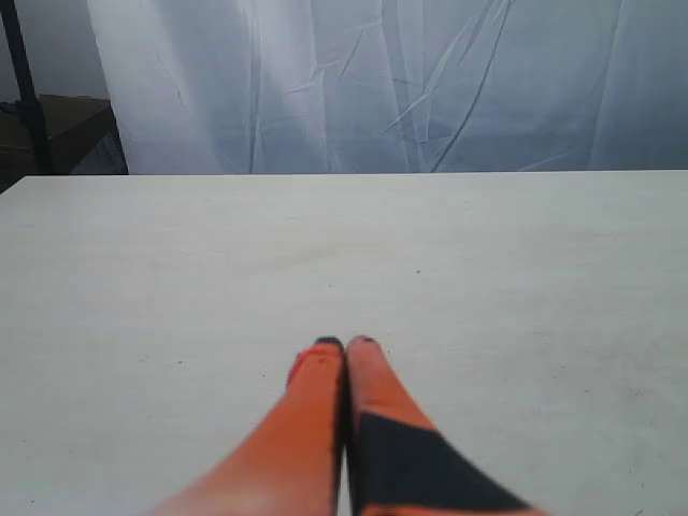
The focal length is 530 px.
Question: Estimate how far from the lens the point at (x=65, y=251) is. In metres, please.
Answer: roughly 0.532 metres

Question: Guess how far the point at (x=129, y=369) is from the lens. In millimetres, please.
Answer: roughly 388 millimetres

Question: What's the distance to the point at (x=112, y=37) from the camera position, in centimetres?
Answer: roughly 72.0 centimetres

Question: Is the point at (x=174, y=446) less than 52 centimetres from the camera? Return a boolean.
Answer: true

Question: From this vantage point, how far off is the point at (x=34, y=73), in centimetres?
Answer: roughly 90.7 centimetres

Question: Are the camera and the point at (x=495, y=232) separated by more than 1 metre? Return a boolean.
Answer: false

